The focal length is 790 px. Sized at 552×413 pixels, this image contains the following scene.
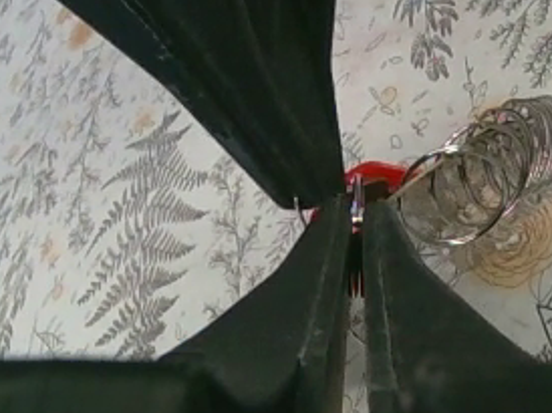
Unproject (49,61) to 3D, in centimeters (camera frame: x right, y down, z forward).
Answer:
(-17.5, -11.4, 62.7)

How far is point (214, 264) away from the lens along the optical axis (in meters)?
0.380

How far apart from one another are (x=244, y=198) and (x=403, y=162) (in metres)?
0.094

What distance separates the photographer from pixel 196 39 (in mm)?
128

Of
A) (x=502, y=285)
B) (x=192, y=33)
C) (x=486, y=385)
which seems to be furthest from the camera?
(x=502, y=285)

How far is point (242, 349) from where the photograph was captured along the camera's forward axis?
82mm

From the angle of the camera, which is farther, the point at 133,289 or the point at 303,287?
the point at 133,289

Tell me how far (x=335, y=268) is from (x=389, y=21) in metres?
0.275

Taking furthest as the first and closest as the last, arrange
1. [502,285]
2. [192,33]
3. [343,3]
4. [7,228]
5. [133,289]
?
[7,228], [133,289], [343,3], [502,285], [192,33]

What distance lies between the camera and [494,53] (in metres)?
0.306

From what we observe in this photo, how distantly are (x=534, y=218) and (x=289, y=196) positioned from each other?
140mm

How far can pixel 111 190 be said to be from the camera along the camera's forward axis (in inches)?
18.82

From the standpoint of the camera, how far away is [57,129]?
22.23 inches

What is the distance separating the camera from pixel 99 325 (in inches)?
16.82

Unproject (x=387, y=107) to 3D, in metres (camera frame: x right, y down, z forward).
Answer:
(0.049, -0.043, 0.338)

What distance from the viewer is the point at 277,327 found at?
0.089 metres

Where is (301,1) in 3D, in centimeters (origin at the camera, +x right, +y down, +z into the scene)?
(0.5, -4.2, 15.7)

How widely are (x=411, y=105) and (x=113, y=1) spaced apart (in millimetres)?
219

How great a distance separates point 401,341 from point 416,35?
0.281 m

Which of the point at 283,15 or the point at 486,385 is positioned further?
the point at 283,15

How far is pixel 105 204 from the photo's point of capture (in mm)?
475

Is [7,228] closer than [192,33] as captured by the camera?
No
